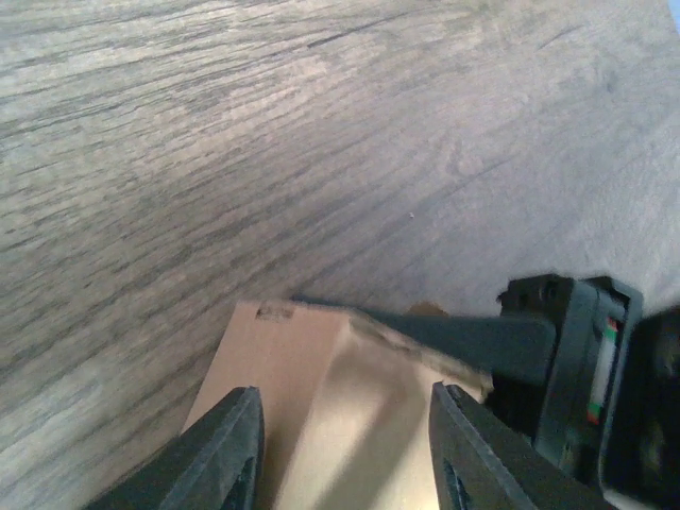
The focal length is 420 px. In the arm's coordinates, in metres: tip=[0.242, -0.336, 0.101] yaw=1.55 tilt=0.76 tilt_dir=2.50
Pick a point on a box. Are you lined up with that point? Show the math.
Box: at (343, 383)
Where the gripper would land if lowered vertically: (337, 407)
Error right in the picture: about 0.001 m
Error up in the picture: about 0.005 m
Picture right, in the arm's axes = (cos(yaw), sin(yaw)) = (cos(1.55), sin(1.55)) = (0.021, 1.000)
Picture up, in the arm's axes = (-sin(yaw), cos(yaw)) = (-1.000, 0.021)
Move = error right * picture right + error up * picture up = 0.001 * (0.021, 1.000) + 0.005 * (-1.000, 0.021) = (-0.005, 0.001) m
New position = tip + move = (0.242, -0.336) + (-0.005, 0.001) = (0.237, -0.335) m
Length of the move = sqrt((-0.005)^2 + 0.001^2) = 0.005 m
Lined up (within 0.02 m)? 0.005 < 0.02, so yes
